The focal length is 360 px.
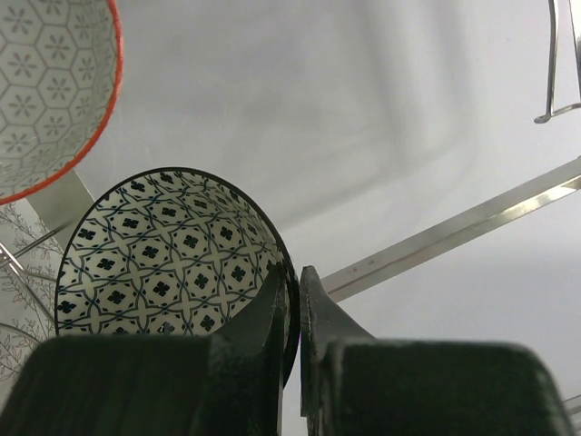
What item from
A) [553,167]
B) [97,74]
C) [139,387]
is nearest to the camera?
[139,387]

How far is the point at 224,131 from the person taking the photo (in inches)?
11.94

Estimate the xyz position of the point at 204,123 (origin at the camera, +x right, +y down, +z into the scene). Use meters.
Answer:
(-0.075, -0.083, 0.300)

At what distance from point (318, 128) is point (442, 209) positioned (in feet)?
0.49

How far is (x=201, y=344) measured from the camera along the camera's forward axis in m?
0.03

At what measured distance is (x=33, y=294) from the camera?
20.1cm

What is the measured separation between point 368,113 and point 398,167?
5.8cm

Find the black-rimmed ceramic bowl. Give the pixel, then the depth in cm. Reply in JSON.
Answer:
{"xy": [168, 250], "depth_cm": 17.3}

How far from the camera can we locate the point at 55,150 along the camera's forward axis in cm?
13.9

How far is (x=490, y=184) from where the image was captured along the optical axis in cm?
34.5

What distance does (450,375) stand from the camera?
0.03 meters

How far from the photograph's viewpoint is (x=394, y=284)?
14.94 inches

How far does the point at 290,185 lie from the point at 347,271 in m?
0.12

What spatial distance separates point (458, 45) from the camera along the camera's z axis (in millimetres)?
294

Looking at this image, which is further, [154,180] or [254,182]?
[254,182]

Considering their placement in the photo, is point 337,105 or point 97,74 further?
point 337,105

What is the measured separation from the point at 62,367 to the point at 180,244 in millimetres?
144

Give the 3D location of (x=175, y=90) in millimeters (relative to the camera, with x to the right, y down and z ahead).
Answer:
(-96, -107, 287)
